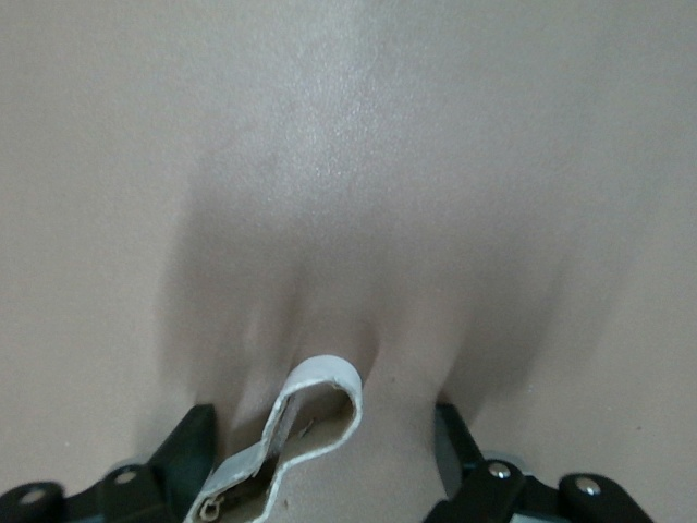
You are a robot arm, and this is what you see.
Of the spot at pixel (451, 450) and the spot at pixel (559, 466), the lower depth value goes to the spot at pixel (451, 450).
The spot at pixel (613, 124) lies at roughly 13 cm from the camera.
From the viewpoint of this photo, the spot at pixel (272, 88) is 13 cm away.
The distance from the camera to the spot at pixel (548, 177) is 14 cm.
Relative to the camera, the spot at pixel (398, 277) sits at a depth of 14 cm.
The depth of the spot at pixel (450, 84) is 13 cm.
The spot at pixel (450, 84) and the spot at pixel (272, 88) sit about 6 cm from each other.
